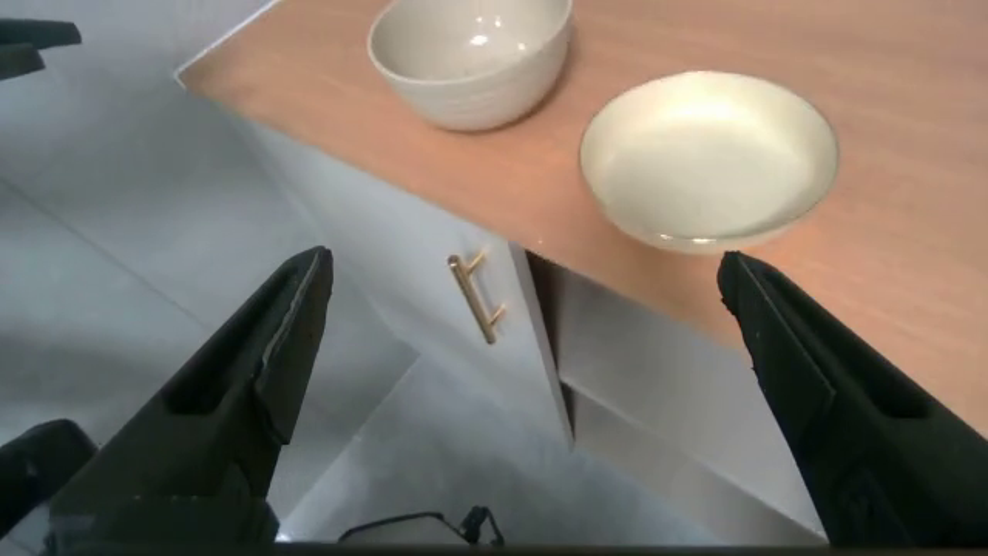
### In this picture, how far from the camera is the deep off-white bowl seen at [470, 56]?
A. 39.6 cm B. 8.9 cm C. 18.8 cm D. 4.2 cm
A. 39.6 cm

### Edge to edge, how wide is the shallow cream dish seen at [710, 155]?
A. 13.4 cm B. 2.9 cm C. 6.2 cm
A. 13.4 cm

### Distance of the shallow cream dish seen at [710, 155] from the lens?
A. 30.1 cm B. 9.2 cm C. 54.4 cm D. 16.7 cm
A. 30.1 cm

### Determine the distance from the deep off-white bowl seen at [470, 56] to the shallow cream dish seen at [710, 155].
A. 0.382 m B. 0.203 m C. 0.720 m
B. 0.203 m

